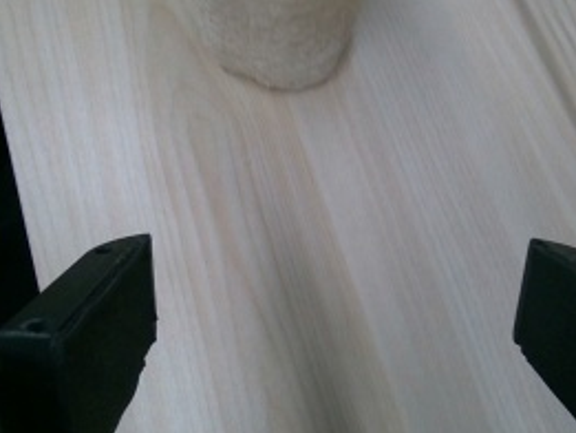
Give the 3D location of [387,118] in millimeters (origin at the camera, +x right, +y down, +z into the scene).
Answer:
(37, -37, 181)

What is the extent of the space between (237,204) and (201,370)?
59 millimetres

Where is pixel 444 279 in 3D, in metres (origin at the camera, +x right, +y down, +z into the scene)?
(0.055, 0.022, 0.168)

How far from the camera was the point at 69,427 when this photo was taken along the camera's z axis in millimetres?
65

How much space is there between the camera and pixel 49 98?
0.607 feet

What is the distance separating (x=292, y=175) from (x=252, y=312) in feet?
0.168

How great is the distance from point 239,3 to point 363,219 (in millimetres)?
82

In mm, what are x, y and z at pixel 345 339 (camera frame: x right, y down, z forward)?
(20, 42, 164)

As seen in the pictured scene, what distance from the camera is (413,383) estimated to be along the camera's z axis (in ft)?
0.528

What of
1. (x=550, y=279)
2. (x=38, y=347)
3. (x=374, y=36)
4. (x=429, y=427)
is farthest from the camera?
(x=374, y=36)

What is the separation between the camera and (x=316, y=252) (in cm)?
17.0

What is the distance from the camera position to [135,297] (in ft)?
0.287

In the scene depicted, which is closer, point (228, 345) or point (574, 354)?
point (574, 354)

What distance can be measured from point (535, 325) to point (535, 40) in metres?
0.140

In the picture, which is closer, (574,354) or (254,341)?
(574,354)

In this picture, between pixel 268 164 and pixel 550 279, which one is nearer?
pixel 550 279

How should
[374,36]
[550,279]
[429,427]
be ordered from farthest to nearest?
[374,36] > [429,427] > [550,279]

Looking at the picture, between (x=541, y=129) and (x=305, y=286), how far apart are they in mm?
106

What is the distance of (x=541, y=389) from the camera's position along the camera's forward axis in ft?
0.525

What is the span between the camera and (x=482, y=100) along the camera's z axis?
18.2cm

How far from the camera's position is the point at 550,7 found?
0.190m

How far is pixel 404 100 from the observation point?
183mm

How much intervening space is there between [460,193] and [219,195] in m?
0.087
